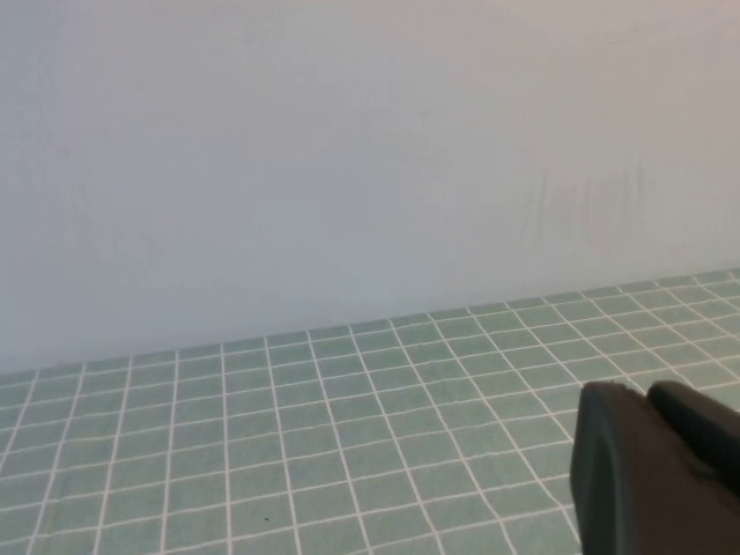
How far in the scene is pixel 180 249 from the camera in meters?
0.754

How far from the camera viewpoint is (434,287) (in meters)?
0.841

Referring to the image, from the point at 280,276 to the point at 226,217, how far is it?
0.094 meters

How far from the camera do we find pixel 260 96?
0.694 meters

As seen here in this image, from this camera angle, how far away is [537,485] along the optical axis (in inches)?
21.55

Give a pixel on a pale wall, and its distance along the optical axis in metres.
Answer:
[348,152], 0.743 metres

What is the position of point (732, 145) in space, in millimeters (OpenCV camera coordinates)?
(437, -169, 839)

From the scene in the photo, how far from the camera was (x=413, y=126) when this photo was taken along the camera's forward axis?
746 millimetres

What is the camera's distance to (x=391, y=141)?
0.748 m

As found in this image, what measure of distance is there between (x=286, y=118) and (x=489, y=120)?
222 millimetres

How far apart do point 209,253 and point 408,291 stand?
0.237 m

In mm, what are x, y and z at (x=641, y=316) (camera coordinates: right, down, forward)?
(308, 32, 784)

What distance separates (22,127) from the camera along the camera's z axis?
0.662m

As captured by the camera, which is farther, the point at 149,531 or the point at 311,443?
the point at 311,443

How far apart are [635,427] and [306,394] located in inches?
24.09

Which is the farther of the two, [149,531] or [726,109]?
[726,109]

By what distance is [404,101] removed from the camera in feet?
2.397

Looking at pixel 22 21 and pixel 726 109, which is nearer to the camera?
pixel 22 21
